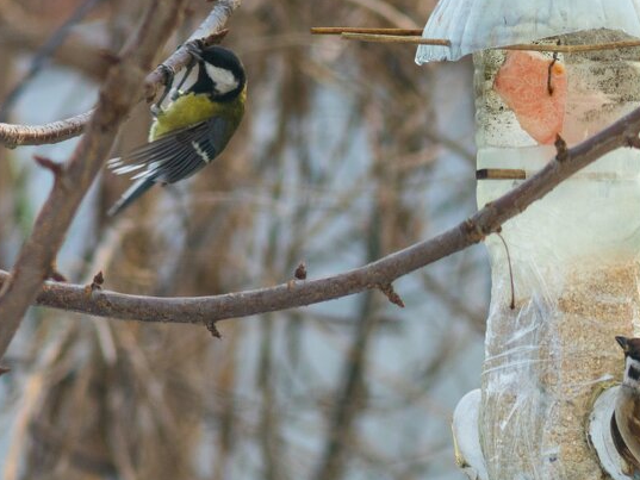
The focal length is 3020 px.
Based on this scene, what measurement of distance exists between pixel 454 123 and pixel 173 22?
35.2 ft

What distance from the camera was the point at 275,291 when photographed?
3442 mm

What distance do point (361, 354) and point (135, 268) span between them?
4.21ft

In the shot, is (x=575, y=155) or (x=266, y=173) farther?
(x=266, y=173)

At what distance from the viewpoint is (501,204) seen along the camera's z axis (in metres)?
3.36

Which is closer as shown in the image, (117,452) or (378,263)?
(378,263)

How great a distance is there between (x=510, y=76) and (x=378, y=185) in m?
6.04

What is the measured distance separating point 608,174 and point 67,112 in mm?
8579

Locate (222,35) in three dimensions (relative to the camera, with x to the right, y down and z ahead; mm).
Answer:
(-139, -291, 4301)

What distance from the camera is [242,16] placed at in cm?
1155

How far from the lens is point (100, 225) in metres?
10.7

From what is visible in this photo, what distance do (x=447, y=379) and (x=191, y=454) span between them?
5.39 ft

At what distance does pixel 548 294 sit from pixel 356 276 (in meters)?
1.83

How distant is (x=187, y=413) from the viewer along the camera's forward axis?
39.4 feet

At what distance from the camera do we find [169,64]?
15.5 feet

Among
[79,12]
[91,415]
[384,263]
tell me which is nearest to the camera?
[384,263]

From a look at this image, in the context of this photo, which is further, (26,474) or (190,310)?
(26,474)

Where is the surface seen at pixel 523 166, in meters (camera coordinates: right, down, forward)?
(0.35, -0.13, 5.17)

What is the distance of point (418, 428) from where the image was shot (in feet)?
45.6

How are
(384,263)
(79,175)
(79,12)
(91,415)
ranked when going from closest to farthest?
(79,175), (384,263), (79,12), (91,415)

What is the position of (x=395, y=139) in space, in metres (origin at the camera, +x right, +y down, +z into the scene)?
(0.28, -0.38, 11.48)

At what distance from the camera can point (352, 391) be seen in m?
12.3

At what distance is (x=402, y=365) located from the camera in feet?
48.5
